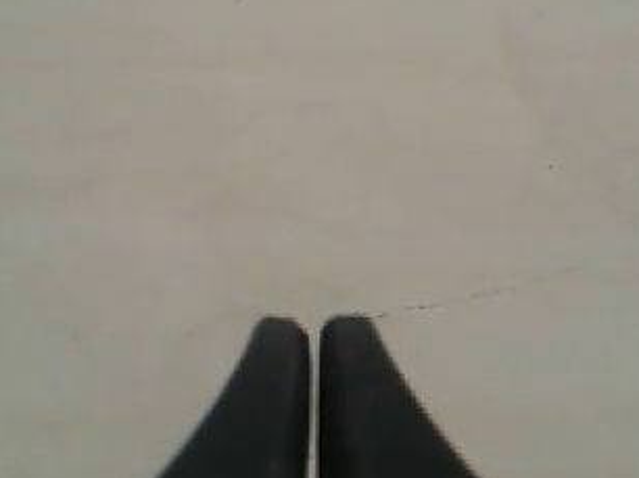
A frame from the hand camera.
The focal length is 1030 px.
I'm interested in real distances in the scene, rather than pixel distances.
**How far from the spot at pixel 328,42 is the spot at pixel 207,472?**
Around 40.9 cm.

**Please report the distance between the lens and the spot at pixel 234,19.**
Around 49.2 cm.

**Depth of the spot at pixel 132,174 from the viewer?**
Around 40.4 cm.

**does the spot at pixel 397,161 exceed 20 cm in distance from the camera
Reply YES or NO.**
YES.

